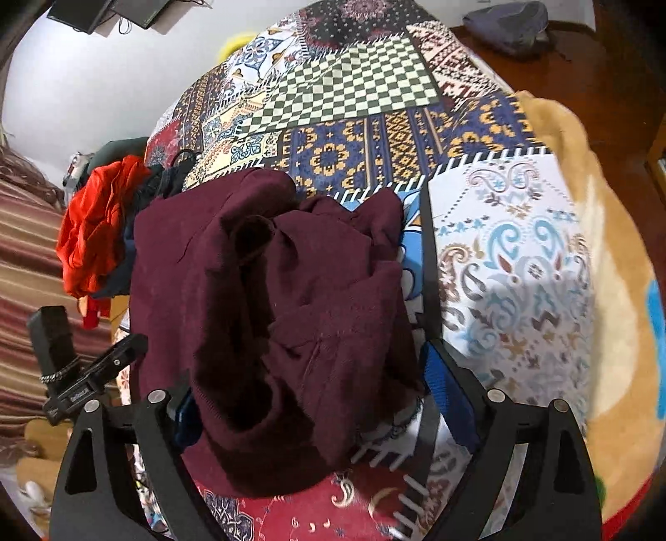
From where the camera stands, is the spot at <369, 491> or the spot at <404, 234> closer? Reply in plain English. The spot at <369, 491> is nearer.
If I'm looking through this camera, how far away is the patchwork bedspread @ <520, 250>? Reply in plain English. 104 millimeters, roughly.
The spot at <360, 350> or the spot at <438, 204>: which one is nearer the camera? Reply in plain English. the spot at <360, 350>
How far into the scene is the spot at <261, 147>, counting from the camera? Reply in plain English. The camera is 279 millimeters from the spot at <261, 147>.
